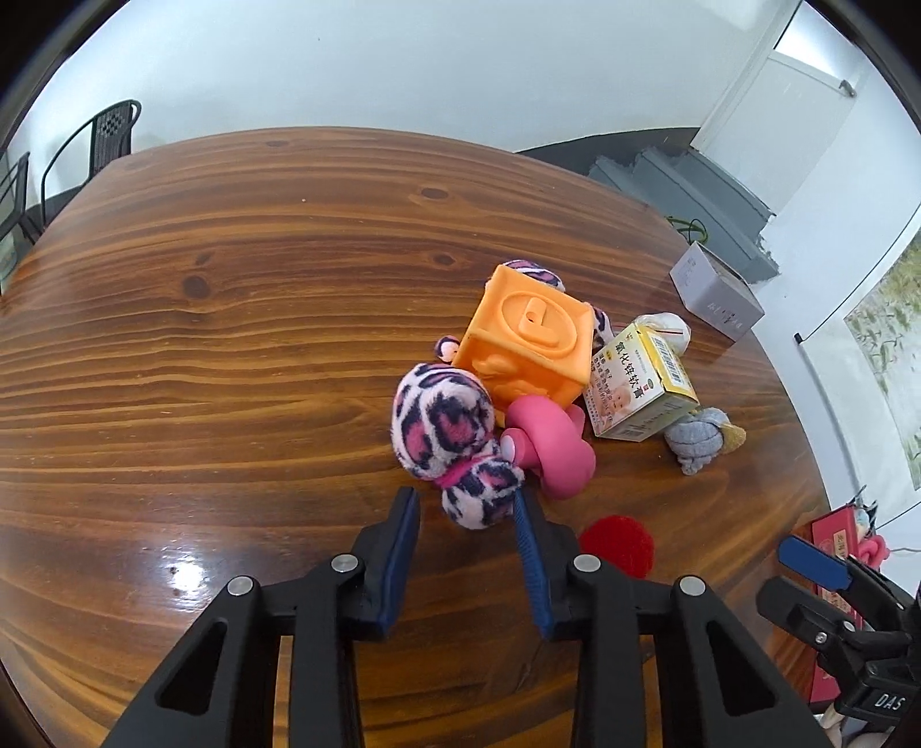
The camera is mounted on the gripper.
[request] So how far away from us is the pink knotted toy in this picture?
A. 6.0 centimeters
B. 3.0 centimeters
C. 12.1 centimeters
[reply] C. 12.1 centimeters
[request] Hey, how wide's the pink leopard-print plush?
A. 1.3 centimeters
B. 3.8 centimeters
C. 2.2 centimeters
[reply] B. 3.8 centimeters
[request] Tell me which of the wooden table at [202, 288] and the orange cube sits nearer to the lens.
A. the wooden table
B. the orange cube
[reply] B. the orange cube
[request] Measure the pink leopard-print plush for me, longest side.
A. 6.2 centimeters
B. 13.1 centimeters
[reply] A. 6.2 centimeters
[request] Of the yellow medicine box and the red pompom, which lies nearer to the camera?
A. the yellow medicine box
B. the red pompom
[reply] B. the red pompom
